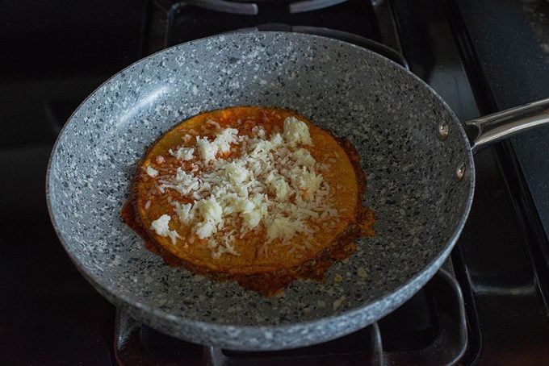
**Question:** Jaw opening for the shredded cheese pile (centimeters)?
**Answer:** 10.7 cm

